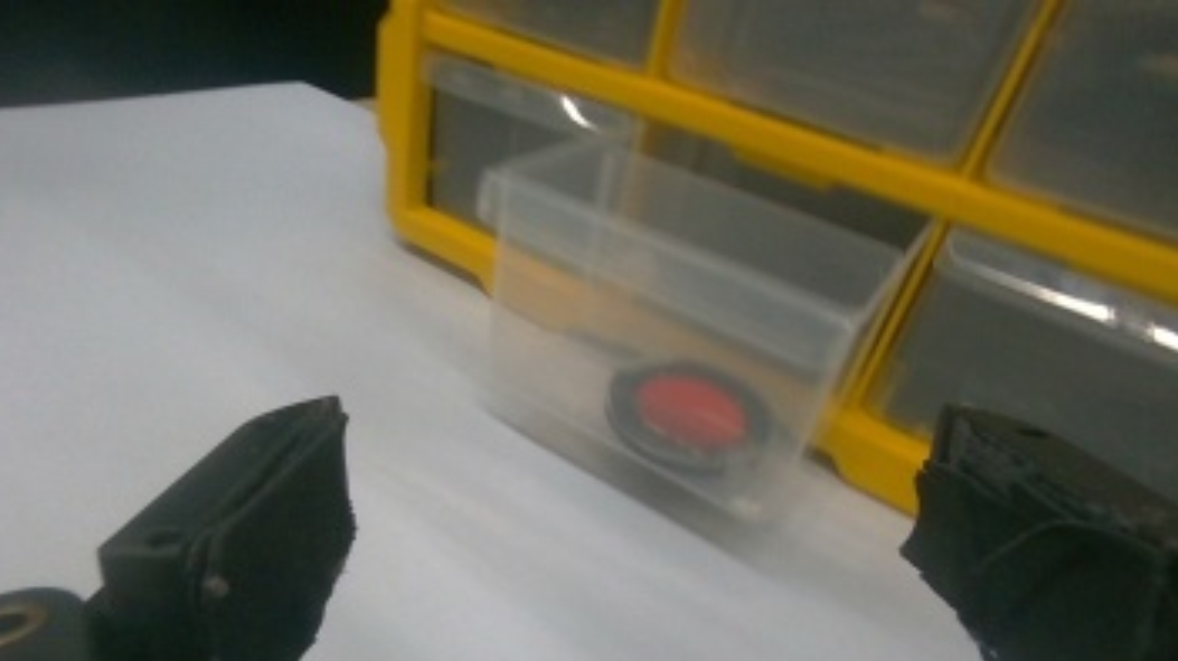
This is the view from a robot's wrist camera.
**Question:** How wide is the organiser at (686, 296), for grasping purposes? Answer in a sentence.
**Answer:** To fit around the organiser at (686, 296), the fingers should spread 109 mm.

